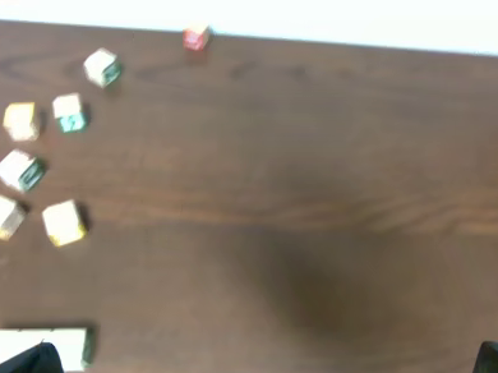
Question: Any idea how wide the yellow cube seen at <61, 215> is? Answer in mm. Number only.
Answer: 35

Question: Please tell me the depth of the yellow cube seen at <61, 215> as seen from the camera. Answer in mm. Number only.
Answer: 443

